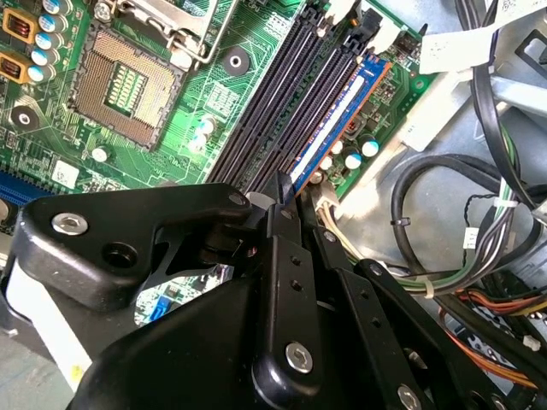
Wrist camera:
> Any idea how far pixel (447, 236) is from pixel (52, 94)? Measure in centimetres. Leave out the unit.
22.8
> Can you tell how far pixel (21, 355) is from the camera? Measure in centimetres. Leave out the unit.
19.5
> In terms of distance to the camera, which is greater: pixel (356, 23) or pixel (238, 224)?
pixel (356, 23)
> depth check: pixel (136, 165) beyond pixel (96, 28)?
Yep
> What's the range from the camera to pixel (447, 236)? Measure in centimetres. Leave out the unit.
20.7
